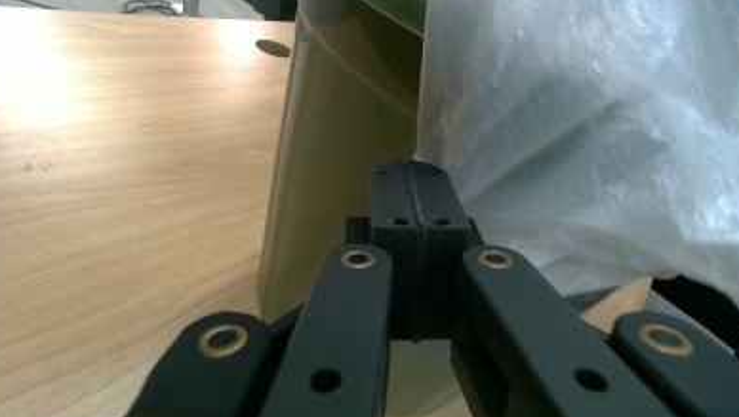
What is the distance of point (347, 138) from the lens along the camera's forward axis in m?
0.154

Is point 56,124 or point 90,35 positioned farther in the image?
point 90,35

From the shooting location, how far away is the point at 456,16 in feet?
0.336

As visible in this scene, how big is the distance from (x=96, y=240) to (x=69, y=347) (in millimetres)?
69

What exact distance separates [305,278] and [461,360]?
126 mm

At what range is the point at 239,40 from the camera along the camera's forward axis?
52.4 cm

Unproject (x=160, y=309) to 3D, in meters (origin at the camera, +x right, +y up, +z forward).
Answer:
(-0.113, -0.055, 0.226)

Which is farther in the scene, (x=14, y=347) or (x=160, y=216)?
(x=160, y=216)

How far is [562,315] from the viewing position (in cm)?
6.1

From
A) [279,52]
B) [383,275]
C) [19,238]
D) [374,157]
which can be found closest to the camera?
[383,275]

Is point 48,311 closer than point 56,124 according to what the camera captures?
Yes

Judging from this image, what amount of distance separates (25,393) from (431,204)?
0.651 feet

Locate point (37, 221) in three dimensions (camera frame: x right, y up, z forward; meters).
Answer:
(-0.191, -0.008, 0.240)

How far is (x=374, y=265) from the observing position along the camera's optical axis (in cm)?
7.5

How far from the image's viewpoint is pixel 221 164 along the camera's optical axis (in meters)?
0.334

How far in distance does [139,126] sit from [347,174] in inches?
9.93

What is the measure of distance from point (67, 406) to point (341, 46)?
7.44 inches

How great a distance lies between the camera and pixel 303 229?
18.5 cm

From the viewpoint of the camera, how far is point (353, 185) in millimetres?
162

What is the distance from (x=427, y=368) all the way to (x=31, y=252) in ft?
0.715

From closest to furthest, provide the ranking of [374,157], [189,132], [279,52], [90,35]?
1. [374,157]
2. [189,132]
3. [90,35]
4. [279,52]

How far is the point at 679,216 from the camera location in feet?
0.385

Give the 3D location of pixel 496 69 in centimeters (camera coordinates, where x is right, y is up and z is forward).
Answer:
(3.2, 3.5, 10.3)
